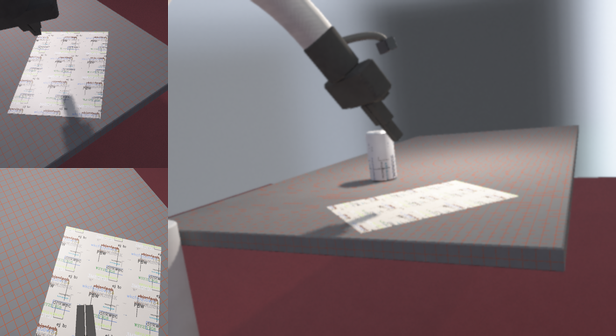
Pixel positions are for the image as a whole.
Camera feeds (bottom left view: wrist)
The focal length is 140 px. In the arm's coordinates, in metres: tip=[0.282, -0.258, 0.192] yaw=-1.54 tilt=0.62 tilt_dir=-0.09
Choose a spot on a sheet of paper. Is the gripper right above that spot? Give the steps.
Sheet of paper: pixel (104, 285)
Where the gripper would land if lowered vertically: (79, 307)
Gap right in the image ~ 0.047 m
Gap up in the image ~ 0.038 m
Image right, in the arm's axes = (cos(yaw), sin(yaw)) = (cos(-1.54), sin(-1.54)) = (0.031, -1.000)
Image up, in the arm's axes = (-sin(yaw), cos(yaw)) = (1.000, 0.031)
Move = gap right * image right + gap up * image up = 0.047 * (0.031, -1.000) + 0.038 * (1.000, 0.031) = (0.039, -0.046) m
New position = tip + move = (0.282, -0.258) + (0.039, -0.046) = (0.321, -0.304) m
Distance to move = sqrt(0.039**2 + (-0.046)**2) = 0.060 m
Lined up (within 0.02 m)? 0.060 >= 0.02, so no
